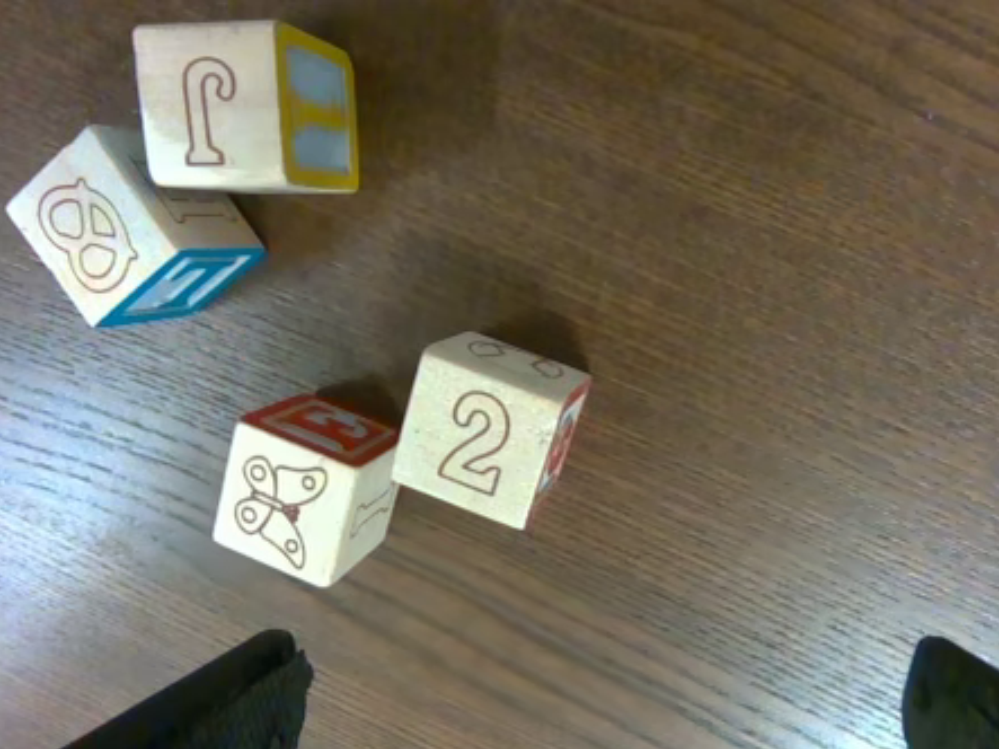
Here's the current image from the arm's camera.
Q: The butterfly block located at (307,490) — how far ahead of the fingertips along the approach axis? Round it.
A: 6 cm
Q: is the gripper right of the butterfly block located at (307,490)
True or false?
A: true
